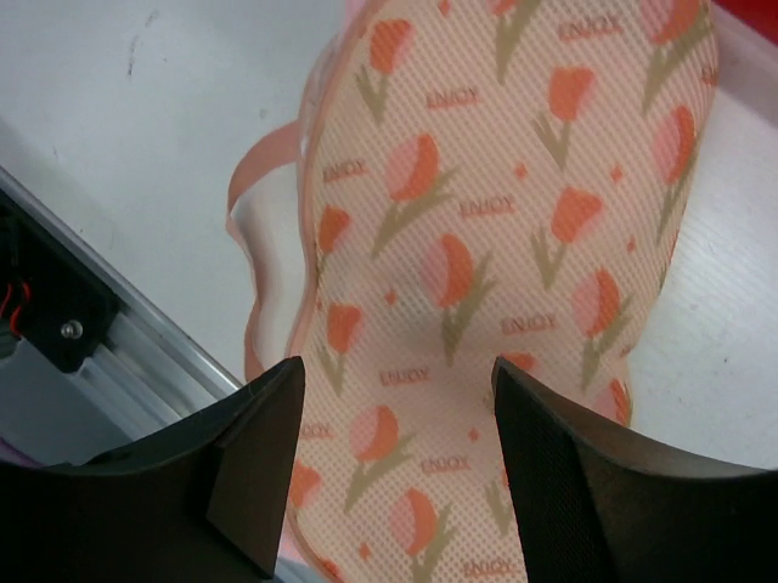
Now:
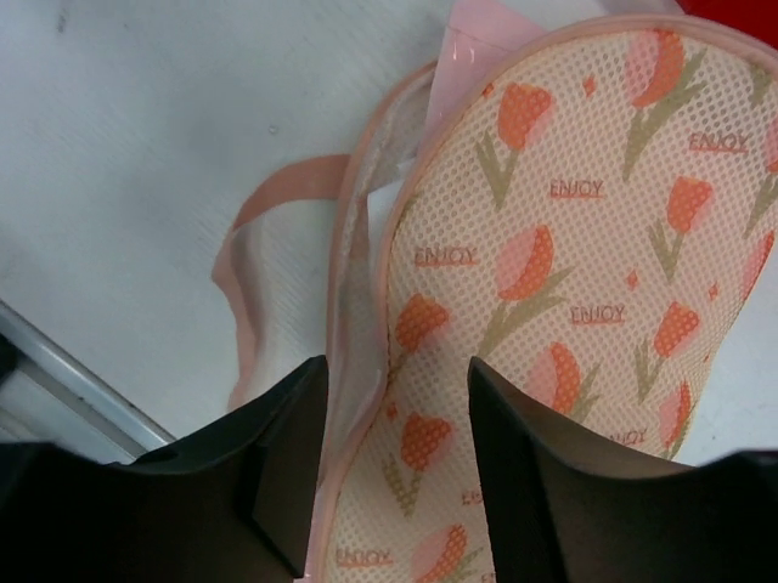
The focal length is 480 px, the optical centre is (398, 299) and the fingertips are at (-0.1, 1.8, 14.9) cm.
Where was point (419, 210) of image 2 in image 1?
[324, 139]
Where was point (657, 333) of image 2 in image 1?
[552, 219]
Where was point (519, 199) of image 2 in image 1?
[397, 114]
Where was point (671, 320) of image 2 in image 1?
[567, 205]
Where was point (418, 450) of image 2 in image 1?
[339, 334]
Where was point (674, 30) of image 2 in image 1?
out of view
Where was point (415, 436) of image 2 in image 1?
[335, 323]
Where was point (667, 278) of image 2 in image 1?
[559, 166]
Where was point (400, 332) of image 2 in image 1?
[320, 239]
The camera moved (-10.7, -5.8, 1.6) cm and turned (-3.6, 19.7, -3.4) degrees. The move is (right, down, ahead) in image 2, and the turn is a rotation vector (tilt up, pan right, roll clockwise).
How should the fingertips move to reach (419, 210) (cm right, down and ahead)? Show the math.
Same point in image 1: (324, 139)
Lens distortion: small
Corrected for the turn = (324, 139) rotated by (3.6, -19.7, 3.4) degrees = (146, 72)
Shift in x = 146 - 419 = -273 px
Pixels from centre = 146 - 398 = -252 px
Depth = (focal length * move right - pixels from centre * move ahead) / shift = (480 * (-10.7) - (-252) * 1.6) / (-273) = (-5136 - (-403.2)) / (-273) = -4732.8 / (-273) = 17.3 cm
Right of the camera = (x - centre x) * depth / focal length = (419 - 398) * 17.3 / 480 = 0.8 cm
Down from the camera = (y - centre y) * depth / focal length = (210 - 299) * 17.3 / 480 = -3.2 cm
Offset = (right, down, depth) - fingertips = (0.8, -3.2, 17.3) - (-0.1, 1.8, 14.9) = (0.9, -5.0, 2.4) cm
If I closed now, would that point be between the fingertips? no
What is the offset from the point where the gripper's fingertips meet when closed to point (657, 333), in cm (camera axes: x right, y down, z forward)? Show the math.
Same point in image 1: (552, 219)
Lens distortion: small
Corrected for the turn = (552, 219) rotated by (3.6, -19.7, 3.4) degrees = (388, 196)
Shift in x = 388 - 657 = -269 px
Pixels from centre = 388 - 398 = -10 px
Depth = (focal length * move right - pixels from centre * move ahead) / shift = (480 * (-10.7) - (-10) * 1.6) / (-269) = (-5136 - (-16)) / (-269) = -5120 / (-269) = 19.0 cm
Right of the camera = (x - centre x) * depth / focal length = (657 - 398) * 19.0 / 480 = 10.3 cm
Down from the camera = (y - centre y) * depth / focal length = (333 - 299) * 19.0 / 480 = 1.3 cm
Offset = (right, down, depth) - fingertips = (10.3, 1.3, 19.0) - (-0.1, 1.8, 14.9) = (10.4, -0.5, 4.1) cm
If I closed now, would that point be between the fingertips? no
